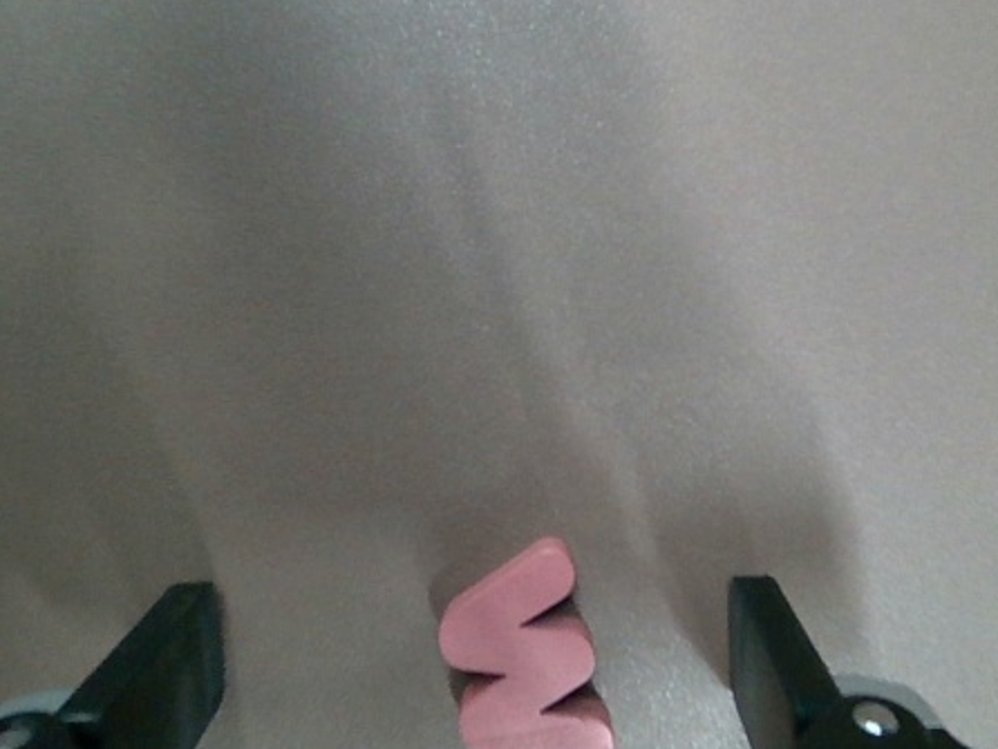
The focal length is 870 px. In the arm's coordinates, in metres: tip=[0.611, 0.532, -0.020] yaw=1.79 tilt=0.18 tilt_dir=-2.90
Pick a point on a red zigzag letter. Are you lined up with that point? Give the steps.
Red zigzag letter: at (522, 718)
Spot straight below the gripper: (478, 591)
Error right in the picture ≈ 0.009 m
Error up in the picture ≈ -0.012 m
Picture right, in the arm's axes = (cos(yaw), sin(yaw)) = (cos(1.79), sin(1.79)) = (-0.217, 0.976)
Picture up, in the arm's axes = (-sin(yaw), cos(yaw)) = (-0.976, -0.217)
Move = error right × picture right + error up × picture up = 0.009 × (-0.217, 0.976) + (-0.012) × (-0.976, -0.217) = (0.010, 0.011) m
Target = tip + move = (0.611, 0.532) + (0.010, 0.011) = (0.621, 0.543) m
Length of the move = √(0.010² + 0.011²) = 0.015 m
Lined up (within 0.02 m)? 0.015 < 0.02, so yes
